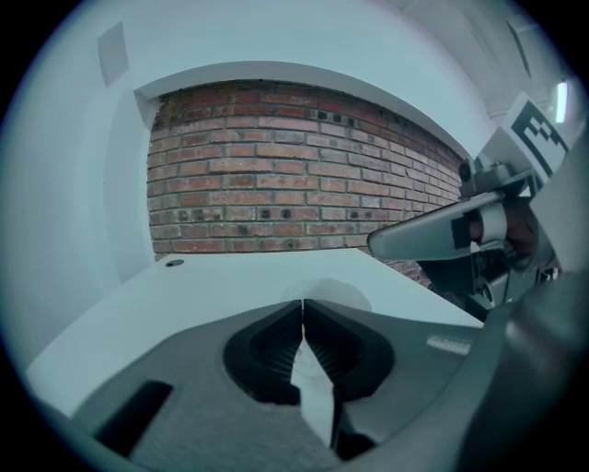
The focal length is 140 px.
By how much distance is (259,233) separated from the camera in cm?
50.1

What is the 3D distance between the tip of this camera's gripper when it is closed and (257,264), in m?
0.342

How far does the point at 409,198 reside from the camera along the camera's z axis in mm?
603

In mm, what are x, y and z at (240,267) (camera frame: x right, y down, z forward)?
(-167, 96, 392)

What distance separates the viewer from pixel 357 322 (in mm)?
64

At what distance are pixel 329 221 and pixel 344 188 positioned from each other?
5.90 inches

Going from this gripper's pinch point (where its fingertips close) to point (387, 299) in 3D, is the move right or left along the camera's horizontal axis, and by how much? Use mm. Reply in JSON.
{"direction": "right", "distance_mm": 186}

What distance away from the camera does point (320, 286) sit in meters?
0.315

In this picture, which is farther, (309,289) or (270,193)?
(270,193)

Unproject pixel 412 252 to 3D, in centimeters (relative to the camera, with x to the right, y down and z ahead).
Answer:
(8.5, 1.2, 8.4)

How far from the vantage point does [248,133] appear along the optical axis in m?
0.419

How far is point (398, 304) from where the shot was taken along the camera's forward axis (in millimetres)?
228

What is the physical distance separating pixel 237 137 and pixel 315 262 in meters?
0.516

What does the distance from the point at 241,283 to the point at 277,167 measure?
0.396 meters

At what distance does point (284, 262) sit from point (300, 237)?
131mm

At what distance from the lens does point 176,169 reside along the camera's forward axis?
0.390m

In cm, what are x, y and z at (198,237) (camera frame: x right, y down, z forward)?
(-36.8, 0.7, 45.8)

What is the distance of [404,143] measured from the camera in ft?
1.761

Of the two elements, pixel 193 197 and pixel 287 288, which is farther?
pixel 193 197

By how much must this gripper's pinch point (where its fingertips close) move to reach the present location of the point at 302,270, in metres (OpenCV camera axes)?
(0.008, 0.047, 0.281)

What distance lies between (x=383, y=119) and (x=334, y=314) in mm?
837

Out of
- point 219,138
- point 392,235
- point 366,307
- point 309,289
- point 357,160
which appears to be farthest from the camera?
point 357,160

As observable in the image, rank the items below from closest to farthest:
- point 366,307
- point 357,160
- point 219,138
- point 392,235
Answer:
1. point 392,235
2. point 366,307
3. point 219,138
4. point 357,160

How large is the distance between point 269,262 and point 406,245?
1.303 feet

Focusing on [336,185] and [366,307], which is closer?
[366,307]

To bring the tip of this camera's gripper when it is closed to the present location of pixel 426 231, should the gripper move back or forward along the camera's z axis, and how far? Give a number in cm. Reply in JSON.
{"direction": "back", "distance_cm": 3.6}

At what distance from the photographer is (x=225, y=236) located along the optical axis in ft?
1.571
